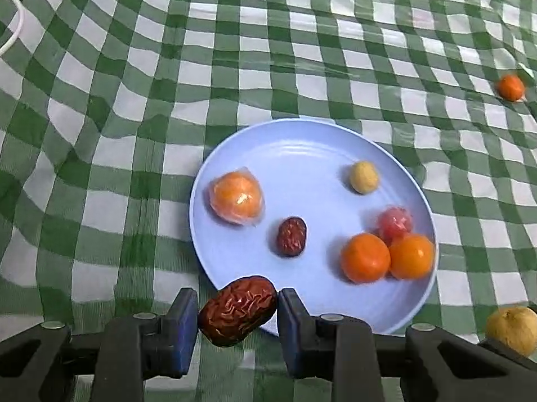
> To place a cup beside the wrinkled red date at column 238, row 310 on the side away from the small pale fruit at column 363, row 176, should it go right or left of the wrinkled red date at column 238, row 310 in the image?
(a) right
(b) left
b
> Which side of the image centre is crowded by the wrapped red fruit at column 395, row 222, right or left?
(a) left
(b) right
b
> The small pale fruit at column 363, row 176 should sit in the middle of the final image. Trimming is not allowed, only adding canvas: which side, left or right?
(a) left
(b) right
b
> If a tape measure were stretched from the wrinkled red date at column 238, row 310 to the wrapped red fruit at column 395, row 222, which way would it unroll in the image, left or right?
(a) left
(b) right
b
